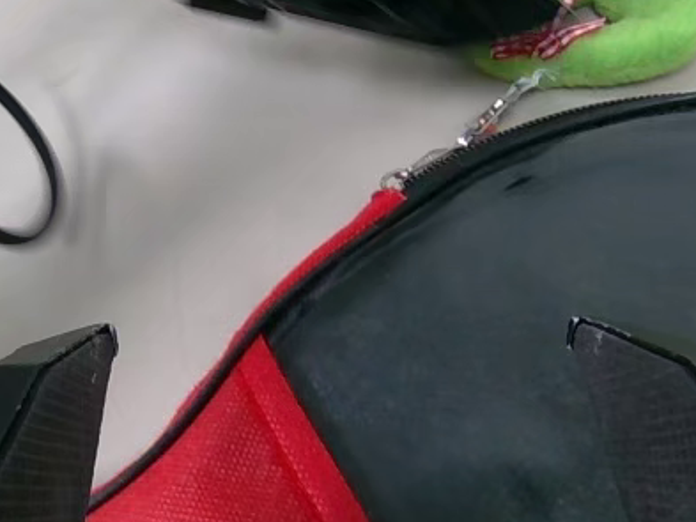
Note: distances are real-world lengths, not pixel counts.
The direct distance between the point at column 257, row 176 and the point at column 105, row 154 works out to 6.1 centimetres.
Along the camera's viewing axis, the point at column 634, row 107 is 19.9 centimetres out.
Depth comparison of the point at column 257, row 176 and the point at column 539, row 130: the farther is the point at column 257, row 176.
